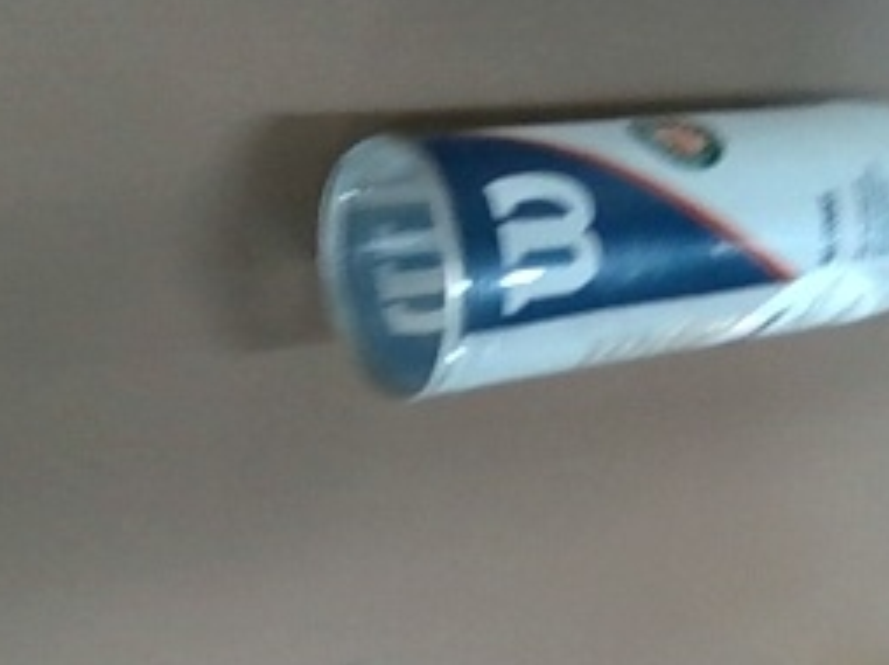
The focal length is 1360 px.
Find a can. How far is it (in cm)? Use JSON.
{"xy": [551, 246], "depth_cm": 37.3}
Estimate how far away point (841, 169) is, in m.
0.428
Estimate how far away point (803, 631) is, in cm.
67.6
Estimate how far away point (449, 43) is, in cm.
40.8
